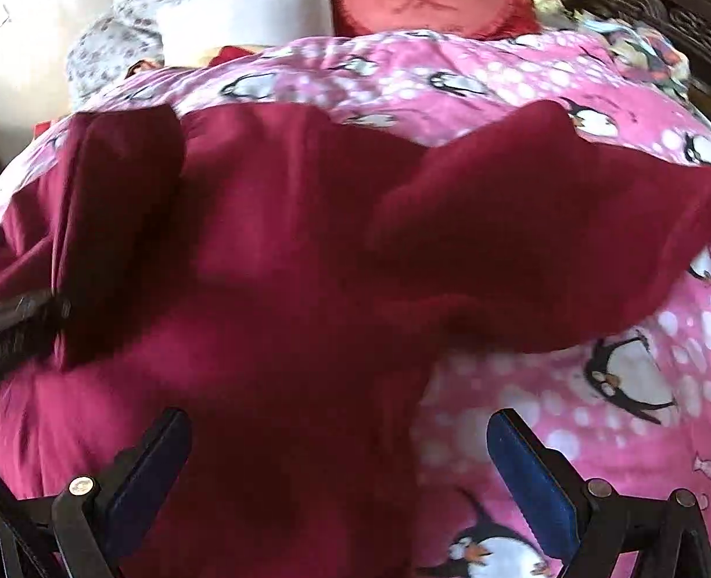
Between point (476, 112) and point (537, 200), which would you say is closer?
point (537, 200)

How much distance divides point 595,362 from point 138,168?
24.2 centimetres

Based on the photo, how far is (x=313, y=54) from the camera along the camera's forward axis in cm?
34.5

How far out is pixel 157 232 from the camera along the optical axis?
17.8 centimetres

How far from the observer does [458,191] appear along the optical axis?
0.492ft

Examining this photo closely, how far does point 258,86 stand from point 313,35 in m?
0.447

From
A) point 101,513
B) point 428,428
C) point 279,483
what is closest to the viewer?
point 101,513

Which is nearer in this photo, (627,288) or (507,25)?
(627,288)

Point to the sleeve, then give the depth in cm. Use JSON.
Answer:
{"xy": [113, 209], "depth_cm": 14.8}

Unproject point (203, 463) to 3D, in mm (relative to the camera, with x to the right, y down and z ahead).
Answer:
(-61, 70, 122)

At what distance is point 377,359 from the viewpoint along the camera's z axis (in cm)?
13.1

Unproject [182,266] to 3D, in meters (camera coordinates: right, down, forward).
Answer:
(-0.089, -0.012, 0.169)

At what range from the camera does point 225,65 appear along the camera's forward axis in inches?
14.86

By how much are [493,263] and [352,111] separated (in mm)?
185

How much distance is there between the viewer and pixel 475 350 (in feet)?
0.492

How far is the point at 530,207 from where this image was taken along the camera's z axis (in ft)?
0.486

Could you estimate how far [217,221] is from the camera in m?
0.173

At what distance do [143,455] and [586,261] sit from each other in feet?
0.637
